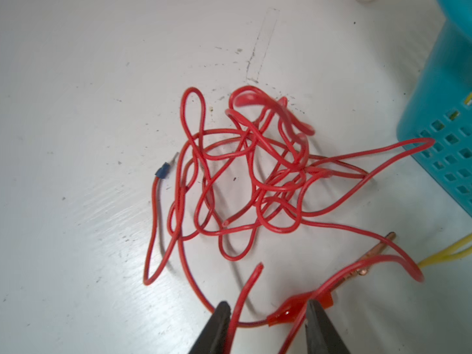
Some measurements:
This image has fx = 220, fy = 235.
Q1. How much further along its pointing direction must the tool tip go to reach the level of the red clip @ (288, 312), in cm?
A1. 3.0 centimetres

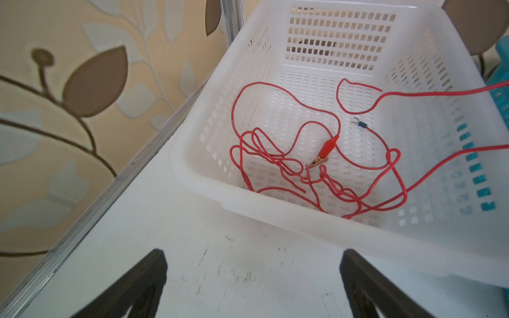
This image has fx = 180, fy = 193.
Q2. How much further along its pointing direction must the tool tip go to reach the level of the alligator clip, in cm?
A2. 16.8 centimetres

